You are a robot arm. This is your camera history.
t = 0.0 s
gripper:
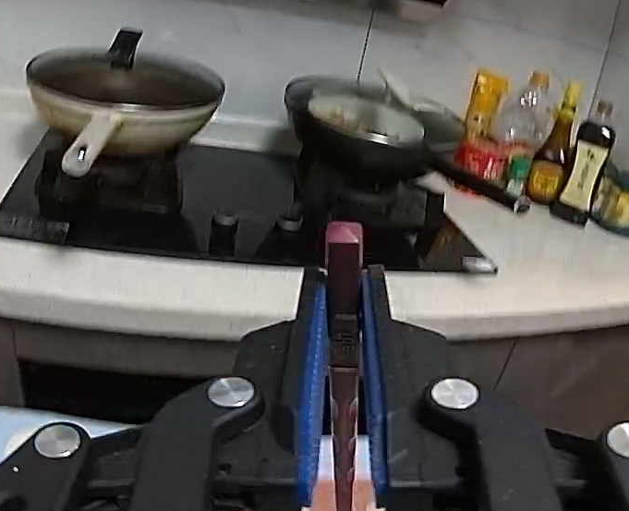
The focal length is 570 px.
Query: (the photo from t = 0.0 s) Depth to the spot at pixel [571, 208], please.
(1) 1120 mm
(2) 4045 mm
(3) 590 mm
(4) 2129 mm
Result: 1
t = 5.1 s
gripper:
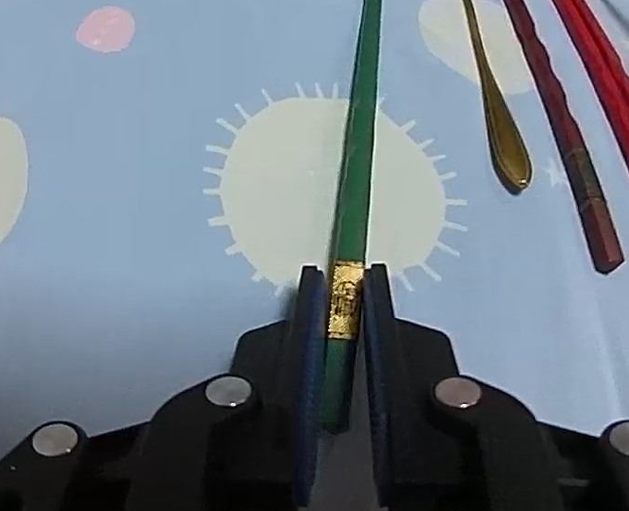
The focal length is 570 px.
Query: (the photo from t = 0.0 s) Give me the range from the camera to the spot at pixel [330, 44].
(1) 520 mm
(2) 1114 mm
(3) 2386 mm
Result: 2
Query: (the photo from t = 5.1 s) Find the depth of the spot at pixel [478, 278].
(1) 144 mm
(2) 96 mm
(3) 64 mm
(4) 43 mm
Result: 1
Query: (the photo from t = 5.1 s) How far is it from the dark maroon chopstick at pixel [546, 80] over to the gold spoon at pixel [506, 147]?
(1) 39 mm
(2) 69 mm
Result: 1
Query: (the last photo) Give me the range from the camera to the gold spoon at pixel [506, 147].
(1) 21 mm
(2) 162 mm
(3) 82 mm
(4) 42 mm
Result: 2
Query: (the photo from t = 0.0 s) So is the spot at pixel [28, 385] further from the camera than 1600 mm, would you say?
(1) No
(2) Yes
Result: 1
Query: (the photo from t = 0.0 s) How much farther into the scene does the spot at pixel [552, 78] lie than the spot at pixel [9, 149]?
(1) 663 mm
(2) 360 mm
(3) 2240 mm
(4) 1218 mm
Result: 2
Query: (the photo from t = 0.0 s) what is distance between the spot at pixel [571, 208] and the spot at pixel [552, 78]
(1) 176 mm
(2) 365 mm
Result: 2
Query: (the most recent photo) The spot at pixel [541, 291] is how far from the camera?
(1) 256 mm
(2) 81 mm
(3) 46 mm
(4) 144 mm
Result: 4
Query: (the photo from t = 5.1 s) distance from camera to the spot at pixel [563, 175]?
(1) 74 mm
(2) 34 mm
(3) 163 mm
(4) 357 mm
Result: 3
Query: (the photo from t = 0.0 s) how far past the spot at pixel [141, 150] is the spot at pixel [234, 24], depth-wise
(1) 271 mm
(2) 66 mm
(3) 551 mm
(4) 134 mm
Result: 1
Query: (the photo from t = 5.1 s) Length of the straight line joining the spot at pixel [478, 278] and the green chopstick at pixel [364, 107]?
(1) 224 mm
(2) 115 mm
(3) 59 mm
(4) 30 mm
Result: 3
